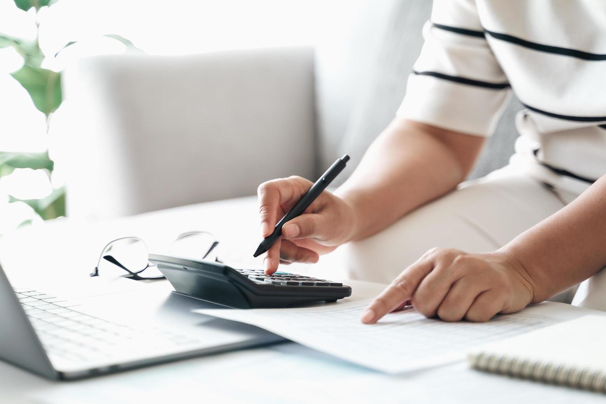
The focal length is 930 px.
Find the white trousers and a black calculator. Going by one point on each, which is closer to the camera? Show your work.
White trousers: at (461, 226), depth ~ 95.4 cm
Black calculator: at (245, 285), depth ~ 67.5 cm
Compare the depths: 67.5 < 95.4
Closer: black calculator
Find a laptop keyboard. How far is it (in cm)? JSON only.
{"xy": [89, 330], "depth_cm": 65.0}
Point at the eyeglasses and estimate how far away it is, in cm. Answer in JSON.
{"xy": [140, 254], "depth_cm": 98.0}
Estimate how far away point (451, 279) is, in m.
0.687
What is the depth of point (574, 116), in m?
0.924
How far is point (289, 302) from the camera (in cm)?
70.7
